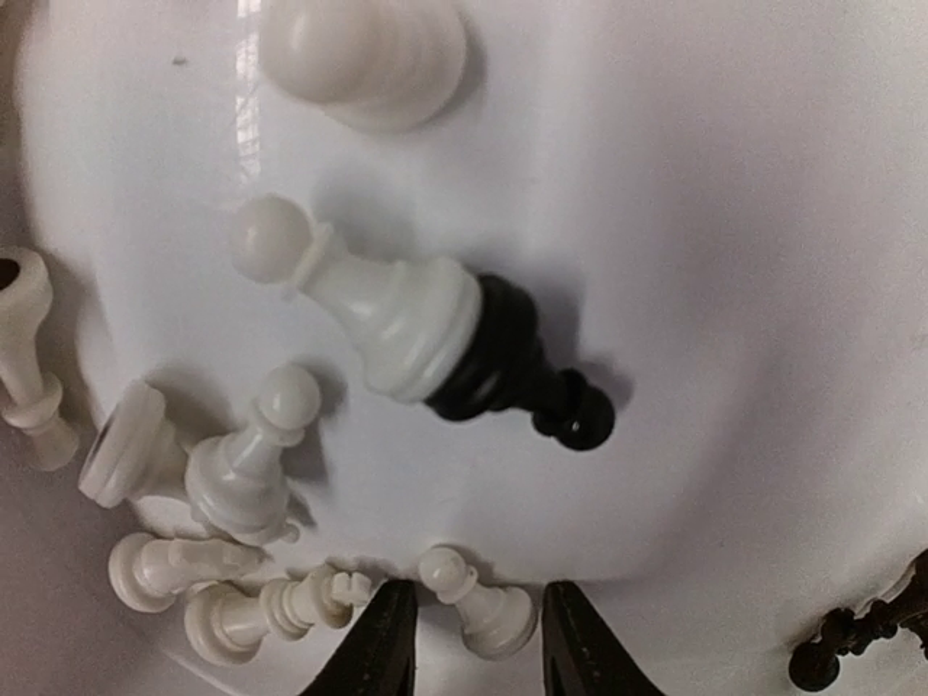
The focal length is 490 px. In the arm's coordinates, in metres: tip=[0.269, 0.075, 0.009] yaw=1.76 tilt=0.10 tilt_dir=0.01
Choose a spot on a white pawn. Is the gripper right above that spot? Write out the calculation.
White pawn: pixel (498, 615)
Where the gripper would land: (479, 607)
Offset right in the image ≈ 0.004 m
Offset up in the image ≈ 0.005 m
Image right, in the arm's axes = (cos(yaw), sin(yaw)) = (cos(1.76), sin(1.76)) = (-0.188, 0.982)
Image up, in the arm's axes = (-sin(yaw), cos(yaw)) = (-0.982, -0.188)
Move = offset right * image right + offset up * image up = 0.004 * (-0.188, 0.982) + 0.005 * (-0.982, -0.188) = (-0.006, 0.003) m
New position = tip + move = (0.269, 0.075) + (-0.006, 0.003) = (0.263, 0.078) m
Length of the move = sqrt((-0.006)^2 + 0.003^2) = 0.007 m
Lined up (within 0.02 m)? 0.007 < 0.02, so yes
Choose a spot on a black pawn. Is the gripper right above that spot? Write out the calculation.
Black pawn: pixel (503, 373)
Where the gripper would land: (479, 607)
Offset right in the image ≈ 0.004 m
Offset up in the image ≈ 0.067 m
Image right, in the arm's axes = (cos(yaw), sin(yaw)) = (cos(1.76), sin(1.76)) = (-0.188, 0.982)
Image up, in the arm's axes = (-sin(yaw), cos(yaw)) = (-0.982, -0.188)
Move = offset right * image right + offset up * image up = 0.004 * (-0.188, 0.982) + 0.067 * (-0.982, -0.188) = (-0.067, -0.009) m
New position = tip + move = (0.269, 0.075) + (-0.067, -0.009) = (0.202, 0.066) m
Length of the move = sqrt((-0.067)^2 + (-0.009)^2) = 0.068 m
Lined up (within 0.02 m)? 0.068 >= 0.02, so no
